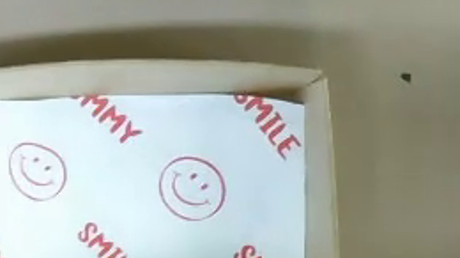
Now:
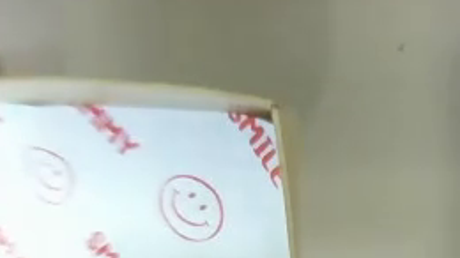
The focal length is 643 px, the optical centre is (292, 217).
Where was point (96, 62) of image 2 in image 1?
out of view
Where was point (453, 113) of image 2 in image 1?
out of view
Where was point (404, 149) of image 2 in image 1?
out of view
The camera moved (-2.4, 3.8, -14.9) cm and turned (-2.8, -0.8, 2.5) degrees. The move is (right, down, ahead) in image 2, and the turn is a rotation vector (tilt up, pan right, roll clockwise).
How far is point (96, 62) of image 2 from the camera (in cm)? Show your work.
Match in image 1: out of view, so can't triangulate
Depth: about 31.3 cm
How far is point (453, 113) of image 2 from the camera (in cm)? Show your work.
Match in image 1: out of view, so can't triangulate
Depth: about 31.0 cm
